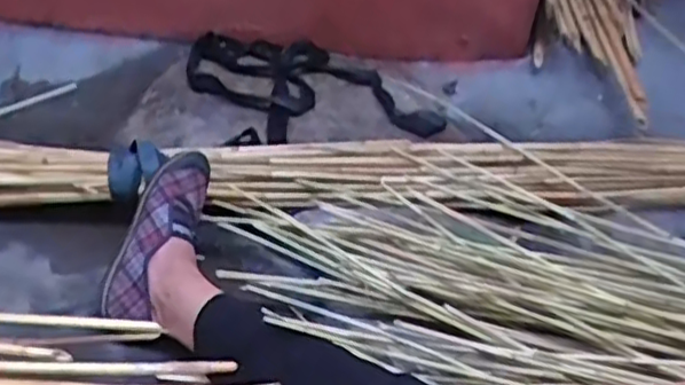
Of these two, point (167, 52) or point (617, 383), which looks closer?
point (617, 383)

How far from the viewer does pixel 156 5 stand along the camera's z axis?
1483 mm

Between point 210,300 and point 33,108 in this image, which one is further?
point 33,108

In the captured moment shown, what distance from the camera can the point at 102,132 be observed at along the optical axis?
124.0 centimetres

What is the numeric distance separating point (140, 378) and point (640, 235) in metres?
0.659

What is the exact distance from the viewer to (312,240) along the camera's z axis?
3.144 ft

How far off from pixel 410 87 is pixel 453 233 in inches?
17.44

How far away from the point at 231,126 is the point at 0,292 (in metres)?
0.457

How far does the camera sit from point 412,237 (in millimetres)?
939

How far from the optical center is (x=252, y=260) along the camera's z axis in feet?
3.374

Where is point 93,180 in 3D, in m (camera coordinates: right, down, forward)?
(-0.350, -0.017, 1.022)

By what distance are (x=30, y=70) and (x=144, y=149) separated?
17.70 inches

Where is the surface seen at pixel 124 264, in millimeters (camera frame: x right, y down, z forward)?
(-259, 85, 866)

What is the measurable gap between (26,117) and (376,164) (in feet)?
2.116

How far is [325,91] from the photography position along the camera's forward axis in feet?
4.361

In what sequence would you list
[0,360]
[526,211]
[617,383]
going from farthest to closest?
[526,211] → [617,383] → [0,360]

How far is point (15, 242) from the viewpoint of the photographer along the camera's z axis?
1014 millimetres

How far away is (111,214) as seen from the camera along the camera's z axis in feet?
3.388

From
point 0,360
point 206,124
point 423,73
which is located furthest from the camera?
point 423,73

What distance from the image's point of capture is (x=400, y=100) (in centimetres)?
133.1

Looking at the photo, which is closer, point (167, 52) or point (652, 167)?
point (652, 167)

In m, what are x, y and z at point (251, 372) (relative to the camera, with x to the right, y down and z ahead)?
(-0.082, 0.163, 0.658)

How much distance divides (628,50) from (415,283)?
2.591ft
